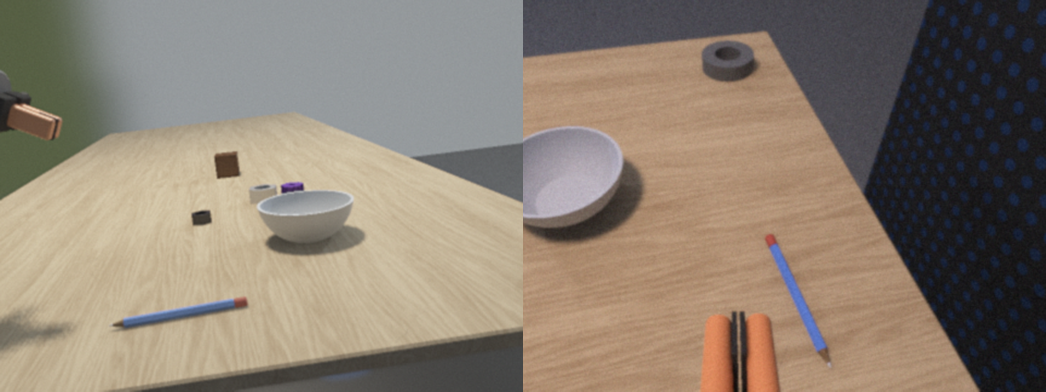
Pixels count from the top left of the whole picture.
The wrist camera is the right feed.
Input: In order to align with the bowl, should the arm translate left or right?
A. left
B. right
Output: A
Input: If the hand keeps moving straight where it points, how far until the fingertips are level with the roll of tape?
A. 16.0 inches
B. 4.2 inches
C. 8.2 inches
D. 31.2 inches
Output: A
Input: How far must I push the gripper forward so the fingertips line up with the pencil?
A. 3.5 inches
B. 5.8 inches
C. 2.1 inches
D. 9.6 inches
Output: B
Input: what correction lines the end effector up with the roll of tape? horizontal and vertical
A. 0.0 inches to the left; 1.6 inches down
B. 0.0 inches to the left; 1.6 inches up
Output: B
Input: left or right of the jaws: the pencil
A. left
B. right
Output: B
